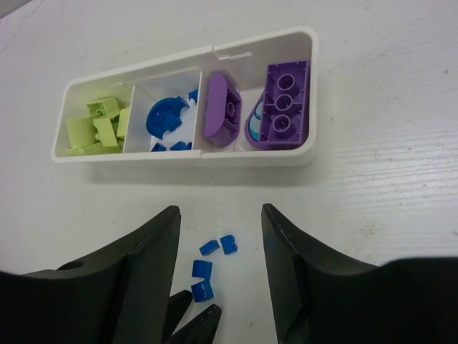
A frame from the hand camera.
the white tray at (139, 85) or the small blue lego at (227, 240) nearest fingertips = The small blue lego.
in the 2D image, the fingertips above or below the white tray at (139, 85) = Below.
